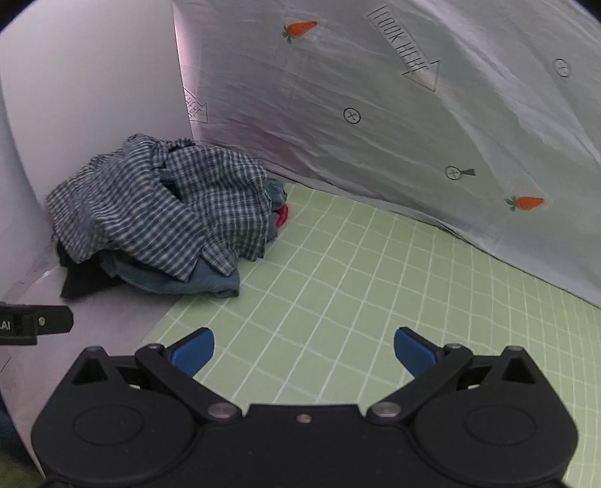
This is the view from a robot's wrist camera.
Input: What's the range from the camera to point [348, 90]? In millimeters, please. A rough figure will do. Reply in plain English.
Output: About 377 millimetres from the camera.
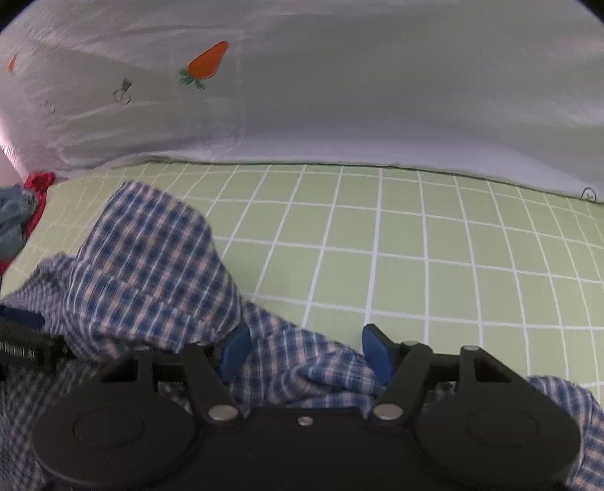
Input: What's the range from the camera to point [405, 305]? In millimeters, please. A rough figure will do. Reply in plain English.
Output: About 164 millimetres from the camera.
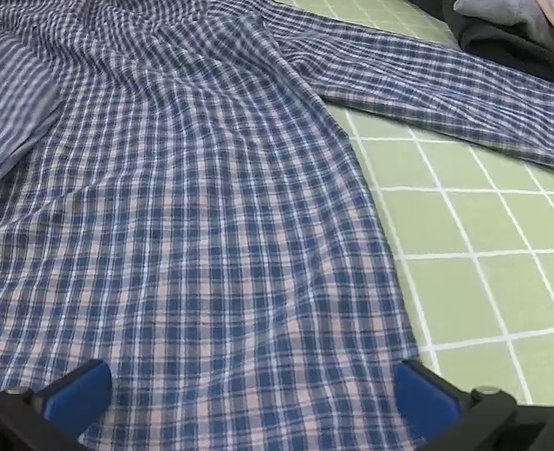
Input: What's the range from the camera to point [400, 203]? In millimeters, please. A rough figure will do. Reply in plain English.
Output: About 213 millimetres from the camera.
